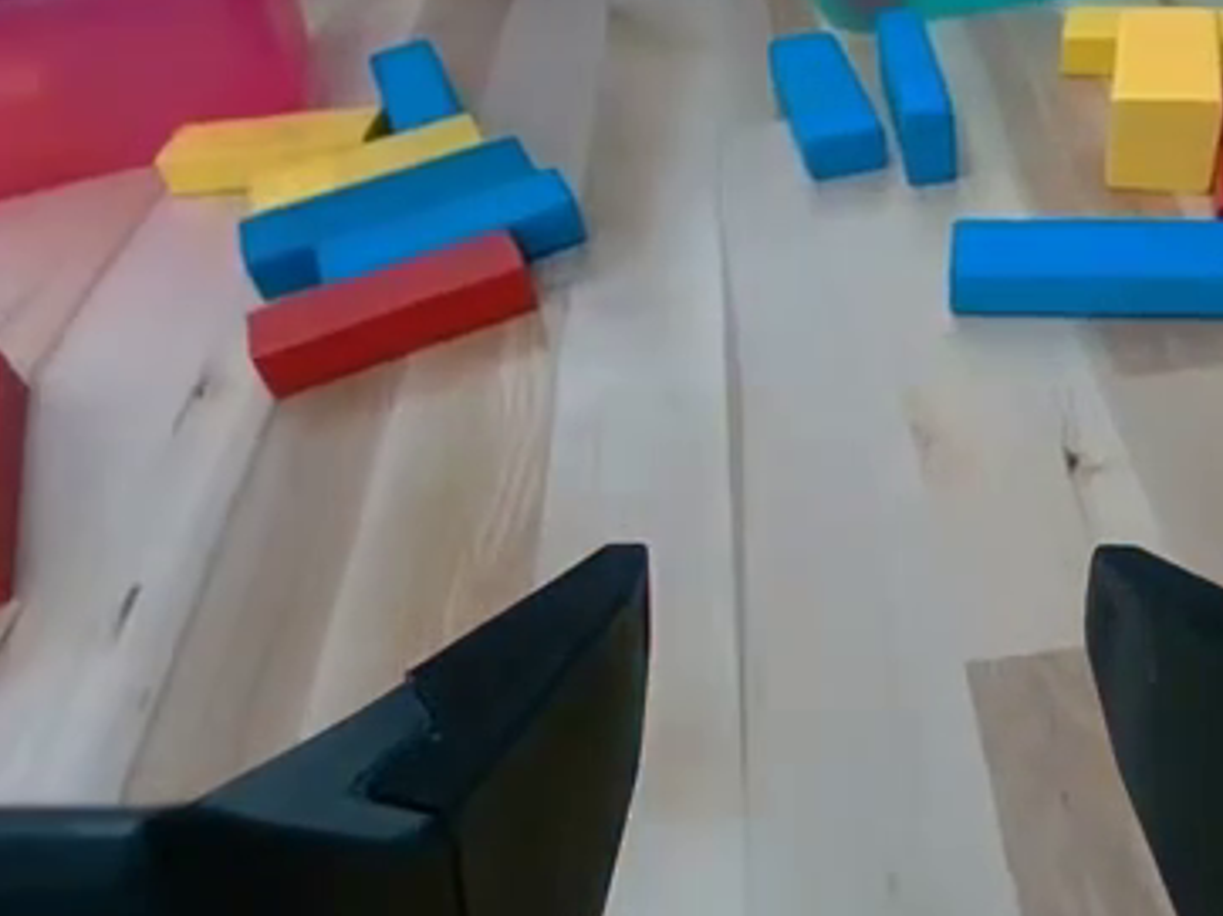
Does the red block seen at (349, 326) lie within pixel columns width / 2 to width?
no
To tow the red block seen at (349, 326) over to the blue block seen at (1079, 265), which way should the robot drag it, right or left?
right
